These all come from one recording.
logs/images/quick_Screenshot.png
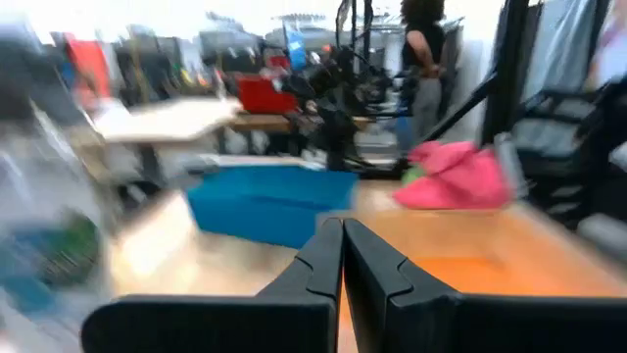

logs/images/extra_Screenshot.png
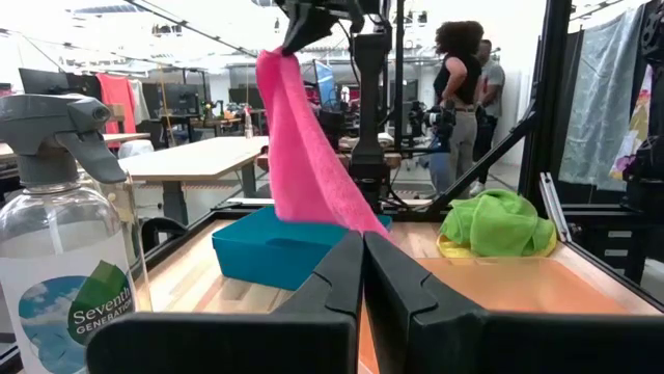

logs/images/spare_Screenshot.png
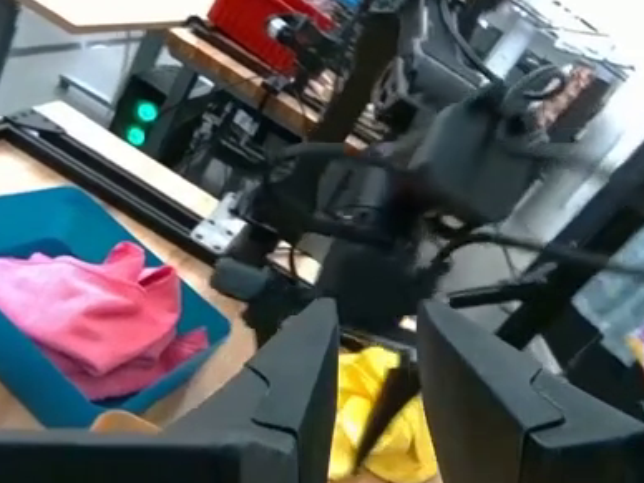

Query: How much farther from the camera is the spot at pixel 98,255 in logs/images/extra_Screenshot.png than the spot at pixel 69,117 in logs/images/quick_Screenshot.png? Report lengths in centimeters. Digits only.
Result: 3.2
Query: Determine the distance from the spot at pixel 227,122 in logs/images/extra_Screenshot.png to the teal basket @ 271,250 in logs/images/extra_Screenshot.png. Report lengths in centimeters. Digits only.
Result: 496.2
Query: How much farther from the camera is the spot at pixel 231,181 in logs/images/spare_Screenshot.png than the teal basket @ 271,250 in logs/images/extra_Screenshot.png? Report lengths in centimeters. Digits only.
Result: 243.8
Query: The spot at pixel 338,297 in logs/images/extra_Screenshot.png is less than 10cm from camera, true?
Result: yes
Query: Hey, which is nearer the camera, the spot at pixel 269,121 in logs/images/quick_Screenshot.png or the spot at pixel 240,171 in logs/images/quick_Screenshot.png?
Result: spot at pixel 240,171 in logs/images/quick_Screenshot.png
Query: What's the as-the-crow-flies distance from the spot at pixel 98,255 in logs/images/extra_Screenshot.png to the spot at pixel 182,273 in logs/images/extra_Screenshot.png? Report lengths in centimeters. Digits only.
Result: 34.3
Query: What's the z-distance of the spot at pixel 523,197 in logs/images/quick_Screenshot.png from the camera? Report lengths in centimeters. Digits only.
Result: 63.7
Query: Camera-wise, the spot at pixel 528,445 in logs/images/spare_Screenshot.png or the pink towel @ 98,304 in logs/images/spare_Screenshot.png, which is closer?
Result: spot at pixel 528,445 in logs/images/spare_Screenshot.png
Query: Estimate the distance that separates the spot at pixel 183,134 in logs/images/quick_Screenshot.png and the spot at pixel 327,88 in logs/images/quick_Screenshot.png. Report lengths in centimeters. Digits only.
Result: 110.8
